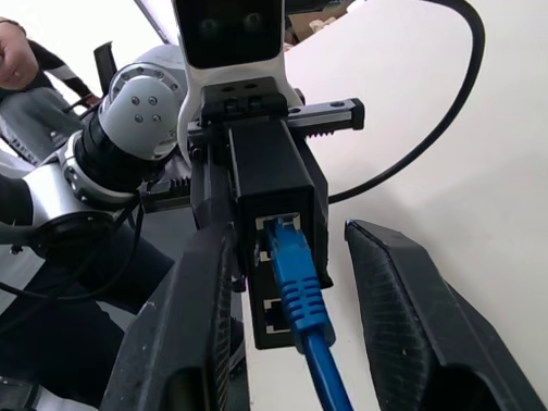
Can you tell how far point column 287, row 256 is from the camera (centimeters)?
10.8
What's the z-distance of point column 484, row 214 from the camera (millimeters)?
265
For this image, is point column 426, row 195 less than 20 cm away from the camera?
No
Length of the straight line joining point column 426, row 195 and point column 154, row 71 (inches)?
7.7
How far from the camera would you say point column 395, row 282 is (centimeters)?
7.3
